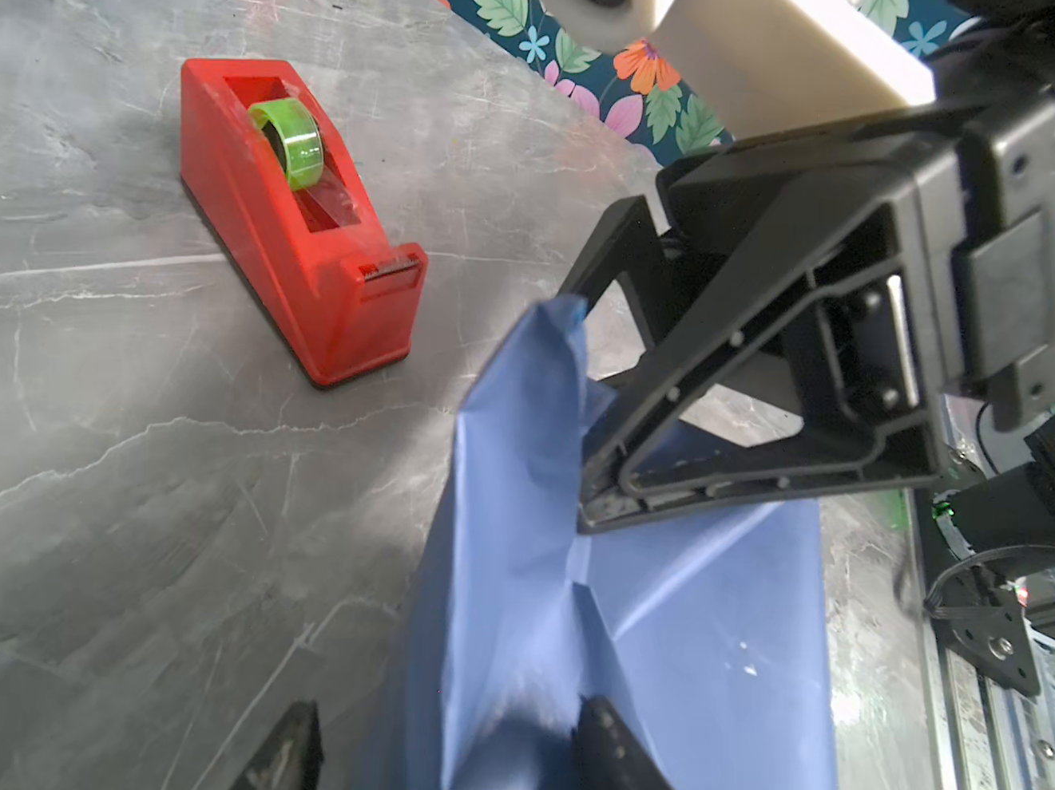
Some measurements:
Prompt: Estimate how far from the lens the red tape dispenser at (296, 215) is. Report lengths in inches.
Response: I'd say 9.7 inches.

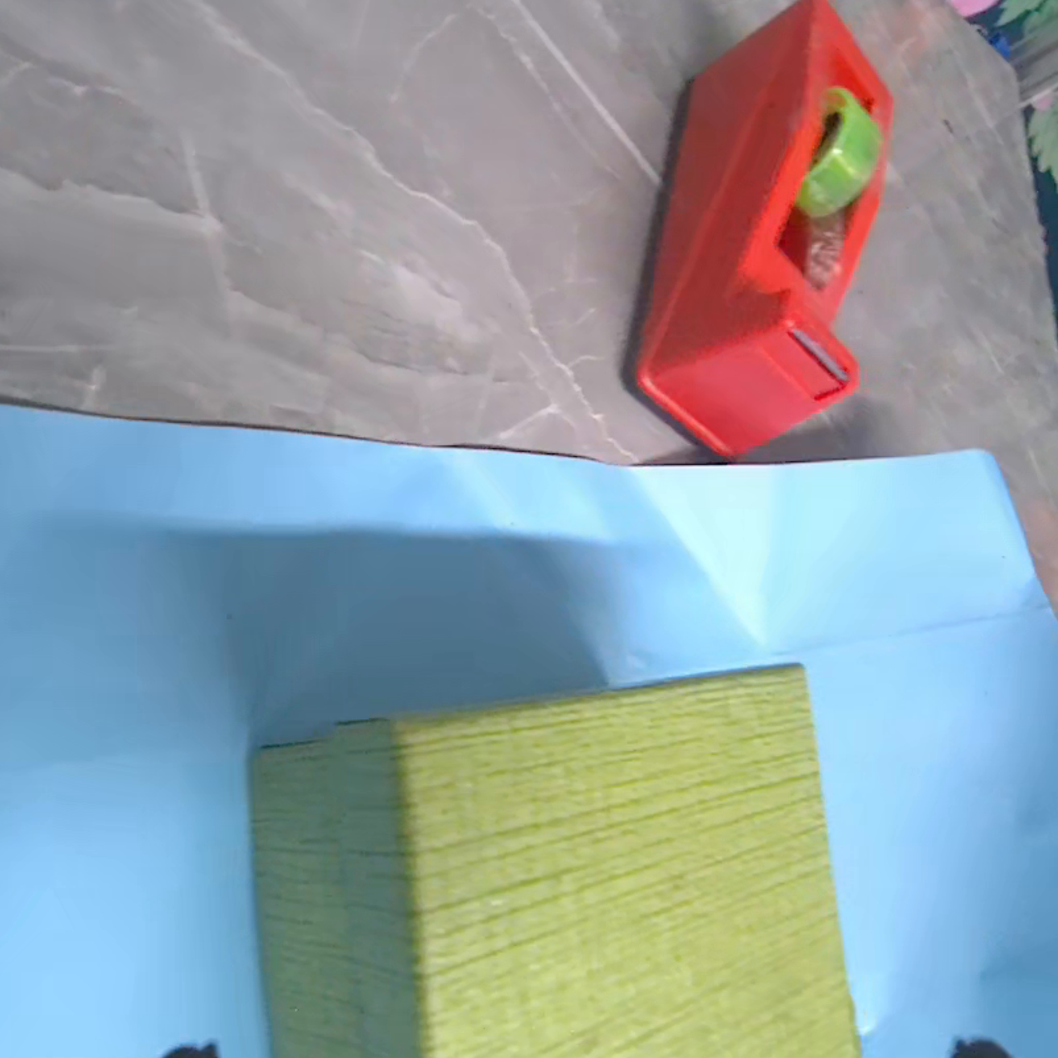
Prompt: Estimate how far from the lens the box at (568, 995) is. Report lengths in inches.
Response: I'd say 6.9 inches.

